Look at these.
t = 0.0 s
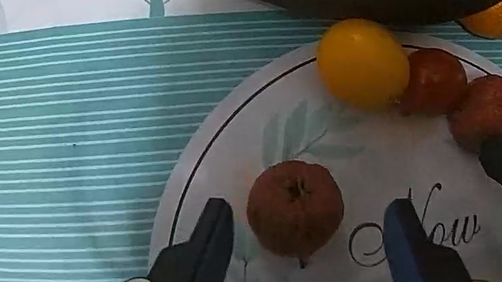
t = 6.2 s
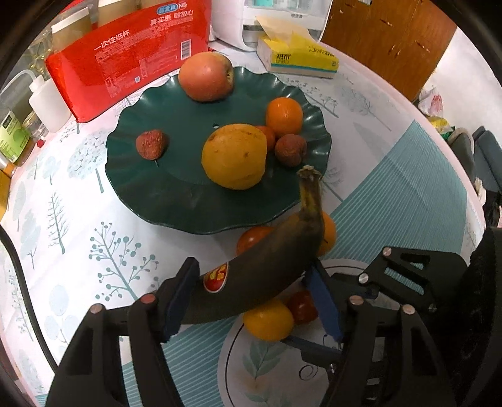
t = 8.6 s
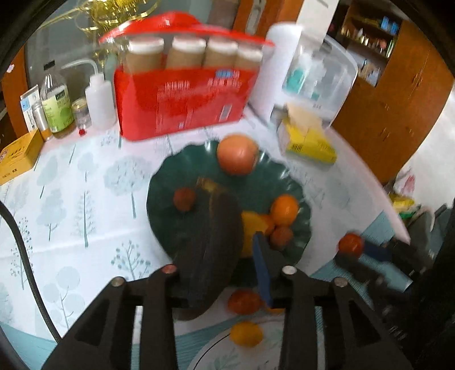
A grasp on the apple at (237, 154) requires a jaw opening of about 0.06 m.
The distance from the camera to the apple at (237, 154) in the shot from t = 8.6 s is 0.25 m.
